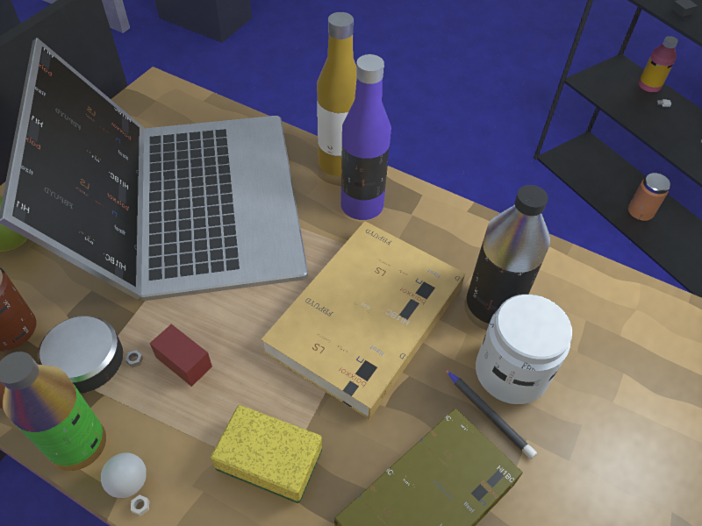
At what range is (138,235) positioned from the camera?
32.58 inches

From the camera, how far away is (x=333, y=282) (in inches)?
30.59

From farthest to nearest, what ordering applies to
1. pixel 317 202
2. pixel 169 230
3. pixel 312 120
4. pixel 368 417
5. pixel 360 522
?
pixel 312 120, pixel 317 202, pixel 169 230, pixel 368 417, pixel 360 522

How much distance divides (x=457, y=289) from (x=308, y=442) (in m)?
0.27

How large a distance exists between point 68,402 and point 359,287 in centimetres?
34.1

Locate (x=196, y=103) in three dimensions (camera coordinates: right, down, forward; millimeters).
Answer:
(-244, -252, 1016)

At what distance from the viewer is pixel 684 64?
216.4 cm

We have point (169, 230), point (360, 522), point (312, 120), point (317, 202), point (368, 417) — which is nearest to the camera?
point (360, 522)

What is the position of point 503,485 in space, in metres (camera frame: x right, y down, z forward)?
(0.147, 0.215, 0.624)

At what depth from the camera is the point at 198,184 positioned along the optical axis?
0.89 m

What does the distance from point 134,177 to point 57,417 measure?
1.292 feet

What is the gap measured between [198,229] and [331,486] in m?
0.37

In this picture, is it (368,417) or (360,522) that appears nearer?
(360,522)

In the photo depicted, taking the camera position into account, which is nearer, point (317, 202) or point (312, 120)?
point (317, 202)

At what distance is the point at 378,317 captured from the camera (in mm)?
748

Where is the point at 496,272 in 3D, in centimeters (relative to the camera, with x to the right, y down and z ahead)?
(15.6, 1.0, 69.2)

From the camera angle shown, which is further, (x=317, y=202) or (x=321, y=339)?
(x=317, y=202)

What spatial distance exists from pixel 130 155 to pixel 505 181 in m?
1.18

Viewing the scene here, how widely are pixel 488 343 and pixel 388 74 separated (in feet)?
5.15

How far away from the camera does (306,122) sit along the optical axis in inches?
76.40

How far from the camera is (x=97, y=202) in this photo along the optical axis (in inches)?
30.76

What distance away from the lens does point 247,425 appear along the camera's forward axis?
0.66 meters

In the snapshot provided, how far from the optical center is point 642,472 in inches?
26.67
